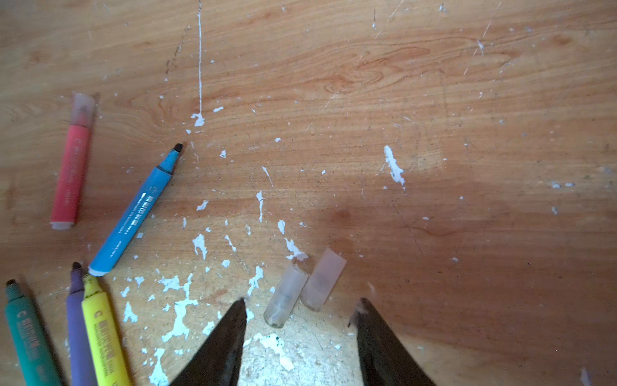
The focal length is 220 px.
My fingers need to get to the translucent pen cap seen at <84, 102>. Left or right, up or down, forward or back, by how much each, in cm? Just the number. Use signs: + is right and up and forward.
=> [-23.4, 5.8, 19.0]
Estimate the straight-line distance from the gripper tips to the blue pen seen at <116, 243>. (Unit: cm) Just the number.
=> 17.8
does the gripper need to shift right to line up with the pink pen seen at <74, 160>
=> no
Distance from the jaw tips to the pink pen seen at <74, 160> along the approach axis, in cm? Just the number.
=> 14.7
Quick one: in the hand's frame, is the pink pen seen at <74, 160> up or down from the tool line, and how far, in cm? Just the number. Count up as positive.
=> 1.2
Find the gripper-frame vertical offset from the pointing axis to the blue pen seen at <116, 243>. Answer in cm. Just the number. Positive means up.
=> -3.4
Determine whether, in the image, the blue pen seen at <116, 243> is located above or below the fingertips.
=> above
